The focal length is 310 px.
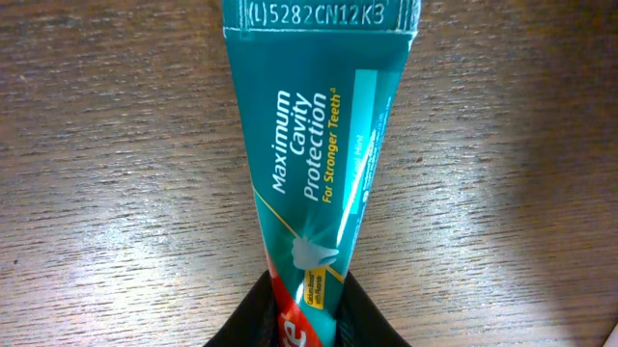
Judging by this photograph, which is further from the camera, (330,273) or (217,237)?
(217,237)

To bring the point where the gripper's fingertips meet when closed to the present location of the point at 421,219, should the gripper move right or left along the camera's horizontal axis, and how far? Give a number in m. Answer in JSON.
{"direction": "right", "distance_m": 0.032}

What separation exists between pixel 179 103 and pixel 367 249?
6.4 cm

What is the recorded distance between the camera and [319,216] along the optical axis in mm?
62

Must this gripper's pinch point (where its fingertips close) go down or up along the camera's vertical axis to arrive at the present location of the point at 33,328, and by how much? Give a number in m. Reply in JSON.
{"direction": "down", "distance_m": 0.019}

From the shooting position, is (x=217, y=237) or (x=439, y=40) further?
(x=217, y=237)

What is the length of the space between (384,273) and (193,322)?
0.067 m

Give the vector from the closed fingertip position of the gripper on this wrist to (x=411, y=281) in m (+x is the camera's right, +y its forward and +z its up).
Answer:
(0.034, 0.005, -0.001)

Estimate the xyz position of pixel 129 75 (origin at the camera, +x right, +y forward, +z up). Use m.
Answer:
(-0.039, 0.066, 0.021)

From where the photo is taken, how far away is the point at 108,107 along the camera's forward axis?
0.228 ft

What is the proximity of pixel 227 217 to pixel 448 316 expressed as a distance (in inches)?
3.33

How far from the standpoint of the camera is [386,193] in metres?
0.083

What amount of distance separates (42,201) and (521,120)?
0.123m

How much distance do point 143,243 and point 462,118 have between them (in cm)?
9.1

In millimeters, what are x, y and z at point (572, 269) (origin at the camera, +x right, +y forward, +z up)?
(84, 100, -31)

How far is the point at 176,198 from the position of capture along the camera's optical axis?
0.082m

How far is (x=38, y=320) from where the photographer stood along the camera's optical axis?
104 millimetres

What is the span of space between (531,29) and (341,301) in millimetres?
73

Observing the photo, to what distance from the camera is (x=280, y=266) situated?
2.66 inches

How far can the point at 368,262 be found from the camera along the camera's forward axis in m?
0.095

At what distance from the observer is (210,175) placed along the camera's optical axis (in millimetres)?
79

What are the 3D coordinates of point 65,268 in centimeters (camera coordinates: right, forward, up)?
(-7.3, 9.3, -2.8)

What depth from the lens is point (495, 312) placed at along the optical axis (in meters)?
0.109

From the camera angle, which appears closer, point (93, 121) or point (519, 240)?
point (93, 121)

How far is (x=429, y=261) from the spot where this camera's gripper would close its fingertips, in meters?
0.038
